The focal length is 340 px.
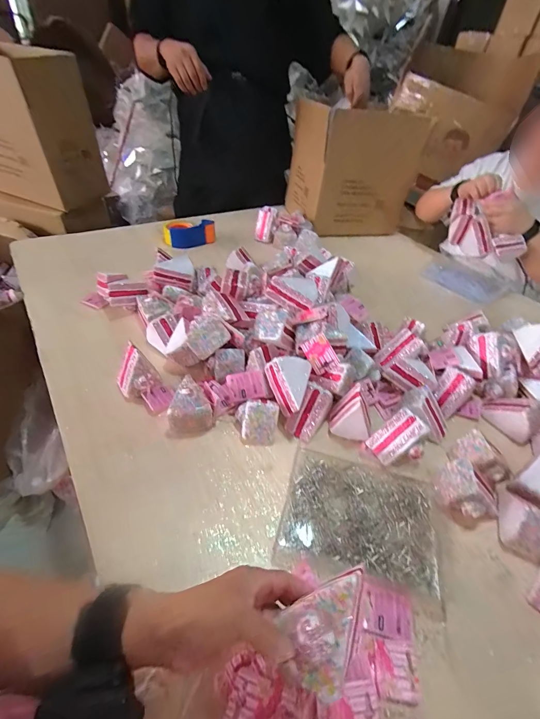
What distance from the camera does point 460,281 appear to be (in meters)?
1.034

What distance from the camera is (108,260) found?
1078mm

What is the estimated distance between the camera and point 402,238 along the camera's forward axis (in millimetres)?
1224

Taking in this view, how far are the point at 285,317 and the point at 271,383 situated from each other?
0.384 feet

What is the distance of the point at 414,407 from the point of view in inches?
22.55

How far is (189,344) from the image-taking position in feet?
1.979

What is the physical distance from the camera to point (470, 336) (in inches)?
27.66

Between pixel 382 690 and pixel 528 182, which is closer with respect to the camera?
pixel 382 690

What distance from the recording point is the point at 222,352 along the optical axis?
630mm

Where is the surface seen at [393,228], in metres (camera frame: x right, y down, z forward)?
(0.475, -0.504, 1.311)

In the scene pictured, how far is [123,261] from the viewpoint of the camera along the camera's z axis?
1.086 m

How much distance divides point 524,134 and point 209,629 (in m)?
1.318

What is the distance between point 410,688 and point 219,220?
4.258 feet

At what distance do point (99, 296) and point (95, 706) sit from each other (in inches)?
29.72

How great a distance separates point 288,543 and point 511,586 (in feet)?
0.928

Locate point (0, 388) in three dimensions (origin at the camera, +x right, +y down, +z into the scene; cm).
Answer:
(-71.9, 7.6, 90.8)

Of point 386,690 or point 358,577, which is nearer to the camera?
point 358,577

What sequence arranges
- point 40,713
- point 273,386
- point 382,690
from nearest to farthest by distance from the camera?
point 40,713
point 382,690
point 273,386

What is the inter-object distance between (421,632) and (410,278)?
3.052 feet

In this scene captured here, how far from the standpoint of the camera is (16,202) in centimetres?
138.8

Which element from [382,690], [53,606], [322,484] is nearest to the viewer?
[53,606]

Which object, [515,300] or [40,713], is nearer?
[40,713]

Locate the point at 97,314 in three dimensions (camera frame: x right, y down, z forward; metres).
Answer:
(-0.407, -0.105, 0.801)
